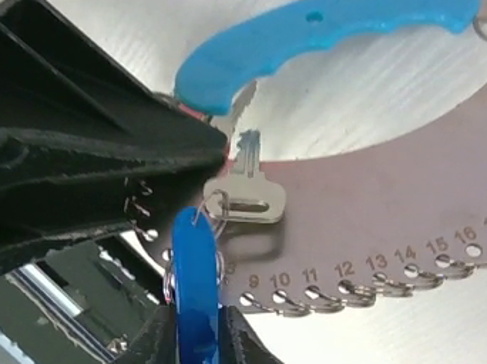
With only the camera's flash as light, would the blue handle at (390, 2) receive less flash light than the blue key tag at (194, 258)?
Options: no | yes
yes
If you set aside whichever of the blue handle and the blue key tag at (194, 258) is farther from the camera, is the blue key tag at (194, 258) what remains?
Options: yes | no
yes
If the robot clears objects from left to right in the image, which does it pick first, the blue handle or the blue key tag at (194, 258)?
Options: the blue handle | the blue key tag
the blue key tag
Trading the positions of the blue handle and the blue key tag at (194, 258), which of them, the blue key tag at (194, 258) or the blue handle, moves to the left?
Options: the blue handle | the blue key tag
the blue handle
